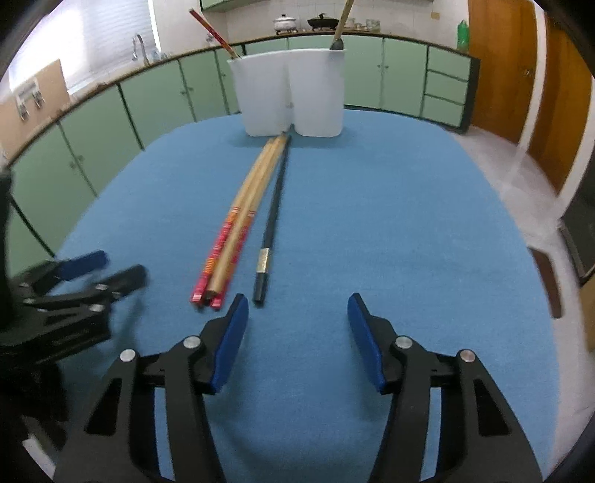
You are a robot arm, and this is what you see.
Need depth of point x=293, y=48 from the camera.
146.6 centimeters
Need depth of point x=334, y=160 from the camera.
24.1 centimeters
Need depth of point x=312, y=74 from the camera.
21.2 centimeters
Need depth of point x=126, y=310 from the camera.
13.9 centimeters
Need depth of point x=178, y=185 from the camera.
24.3 centimeters
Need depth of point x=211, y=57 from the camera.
128.9 centimeters
